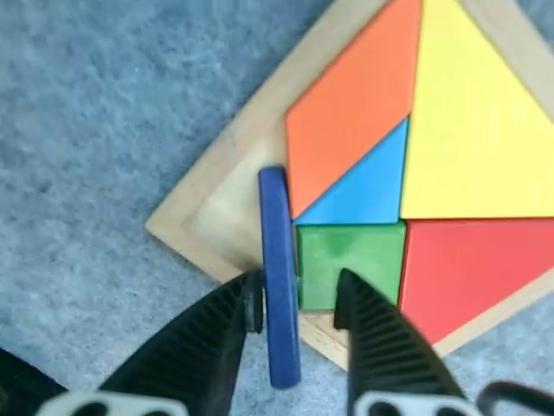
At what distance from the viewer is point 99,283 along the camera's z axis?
165 mm

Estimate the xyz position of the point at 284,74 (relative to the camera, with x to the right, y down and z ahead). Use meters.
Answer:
(0.003, -0.040, 0.121)

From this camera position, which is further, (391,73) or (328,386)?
(328,386)

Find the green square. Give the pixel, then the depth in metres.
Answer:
[351,261], 0.149 metres

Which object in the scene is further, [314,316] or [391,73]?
[314,316]

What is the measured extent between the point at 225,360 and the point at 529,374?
169mm

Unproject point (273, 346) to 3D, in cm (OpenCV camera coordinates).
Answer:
(0.0, 5.0, 13.9)

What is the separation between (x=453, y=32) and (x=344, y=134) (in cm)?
4.2

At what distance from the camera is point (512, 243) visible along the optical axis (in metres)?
0.146

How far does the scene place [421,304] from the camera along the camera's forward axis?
158 millimetres

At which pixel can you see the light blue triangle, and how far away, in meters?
(363, 186), 0.134 meters

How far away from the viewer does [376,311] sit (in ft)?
0.341

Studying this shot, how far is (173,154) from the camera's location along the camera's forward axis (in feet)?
0.455

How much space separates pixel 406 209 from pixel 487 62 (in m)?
0.052

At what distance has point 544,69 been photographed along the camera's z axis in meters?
0.119

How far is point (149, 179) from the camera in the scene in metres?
0.143

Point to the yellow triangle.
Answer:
(473, 120)

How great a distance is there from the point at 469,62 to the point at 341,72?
0.125 feet

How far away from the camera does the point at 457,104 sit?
0.123 metres

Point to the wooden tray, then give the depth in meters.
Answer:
(217, 204), 0.144 meters

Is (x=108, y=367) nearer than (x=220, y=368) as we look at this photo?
No
